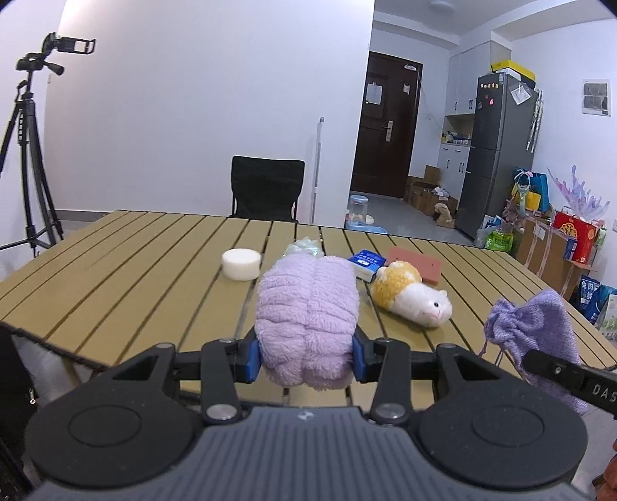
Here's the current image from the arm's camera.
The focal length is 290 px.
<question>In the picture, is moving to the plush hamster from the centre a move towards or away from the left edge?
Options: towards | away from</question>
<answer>away from</answer>
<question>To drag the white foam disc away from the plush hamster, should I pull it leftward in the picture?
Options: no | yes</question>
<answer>yes</answer>
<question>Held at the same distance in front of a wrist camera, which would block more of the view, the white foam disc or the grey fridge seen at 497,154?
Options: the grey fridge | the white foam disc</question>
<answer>the grey fridge</answer>
